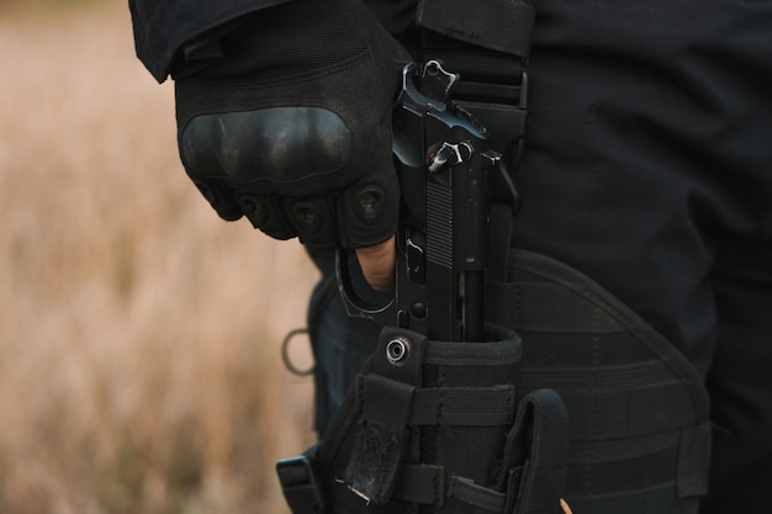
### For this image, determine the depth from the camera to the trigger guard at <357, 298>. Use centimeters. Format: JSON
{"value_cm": 73.8}

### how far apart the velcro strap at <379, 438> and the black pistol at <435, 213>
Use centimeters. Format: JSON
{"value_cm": 11.3}

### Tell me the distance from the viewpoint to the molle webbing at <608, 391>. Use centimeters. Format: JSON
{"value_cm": 73.6}

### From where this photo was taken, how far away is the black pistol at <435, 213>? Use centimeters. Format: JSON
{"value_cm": 70.5}

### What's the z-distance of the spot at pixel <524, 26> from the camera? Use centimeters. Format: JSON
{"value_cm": 70.4}

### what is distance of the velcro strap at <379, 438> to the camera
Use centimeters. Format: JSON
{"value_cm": 71.7}

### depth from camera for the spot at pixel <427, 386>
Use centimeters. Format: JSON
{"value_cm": 71.4}

